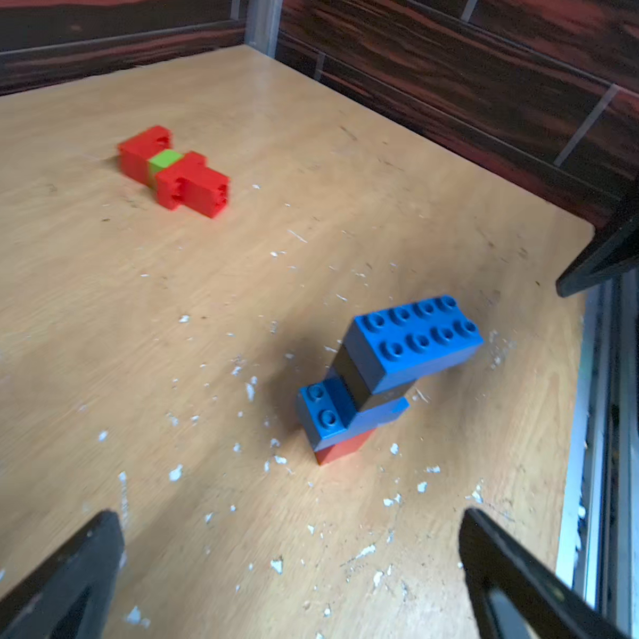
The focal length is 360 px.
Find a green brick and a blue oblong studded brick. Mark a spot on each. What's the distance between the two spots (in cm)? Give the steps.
Green brick: pixel (169, 156), depth ≈ 36.7 cm
Blue oblong studded brick: pixel (403, 342), depth ≈ 17.5 cm
Gap in the image plane ≈ 24.3 cm
Depth gap = 36.7 - 17.5 = 19.2 cm
Distance = √(gap in the image plane² + depth gap²) = √(24.3² + 19.2²) = 31.0 cm
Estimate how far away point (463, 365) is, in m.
0.330
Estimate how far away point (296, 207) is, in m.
0.418
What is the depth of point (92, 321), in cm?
27.2
